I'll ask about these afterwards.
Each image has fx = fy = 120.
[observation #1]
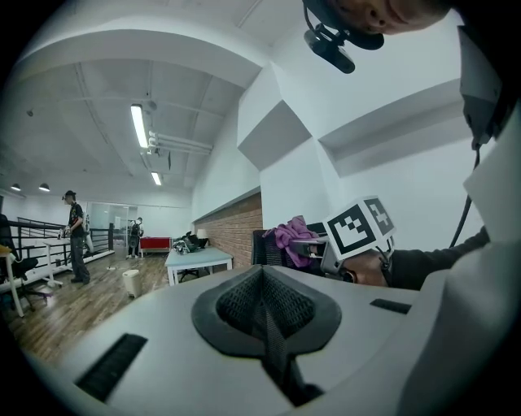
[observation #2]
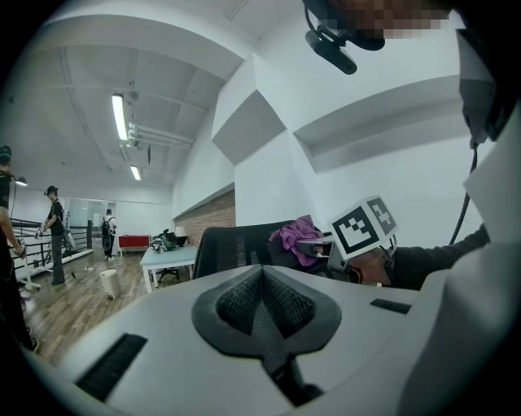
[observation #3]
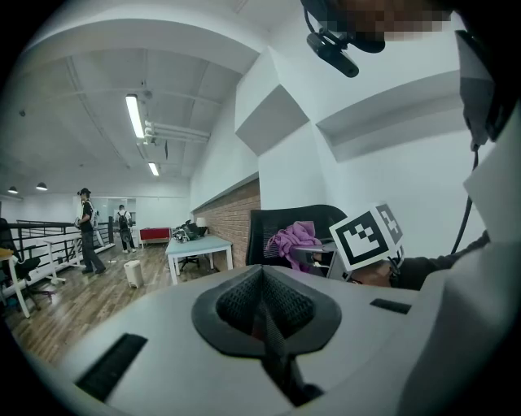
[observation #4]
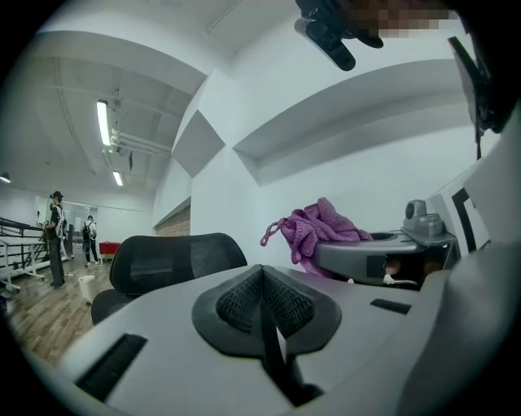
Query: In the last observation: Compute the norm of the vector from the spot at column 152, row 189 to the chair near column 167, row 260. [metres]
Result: 5.00
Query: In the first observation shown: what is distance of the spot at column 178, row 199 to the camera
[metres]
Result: 4.25
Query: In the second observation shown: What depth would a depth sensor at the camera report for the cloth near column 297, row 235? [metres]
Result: 0.28
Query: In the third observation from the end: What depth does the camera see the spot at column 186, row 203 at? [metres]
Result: 1.99
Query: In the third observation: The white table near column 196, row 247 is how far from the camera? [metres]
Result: 1.33
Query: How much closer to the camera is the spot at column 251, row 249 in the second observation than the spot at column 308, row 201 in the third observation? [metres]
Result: 0.22
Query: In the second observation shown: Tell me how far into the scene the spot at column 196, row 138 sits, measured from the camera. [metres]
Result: 2.00
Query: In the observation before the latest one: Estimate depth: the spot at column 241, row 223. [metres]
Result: 1.38
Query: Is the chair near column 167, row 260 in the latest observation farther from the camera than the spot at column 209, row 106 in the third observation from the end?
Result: no
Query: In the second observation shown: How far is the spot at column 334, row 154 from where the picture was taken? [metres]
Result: 0.49
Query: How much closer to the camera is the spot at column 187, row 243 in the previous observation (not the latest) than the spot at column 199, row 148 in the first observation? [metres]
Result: 0.74
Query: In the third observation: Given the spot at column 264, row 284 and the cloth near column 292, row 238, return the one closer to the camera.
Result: spot at column 264, row 284
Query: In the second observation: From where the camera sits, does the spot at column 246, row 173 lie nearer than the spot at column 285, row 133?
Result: no
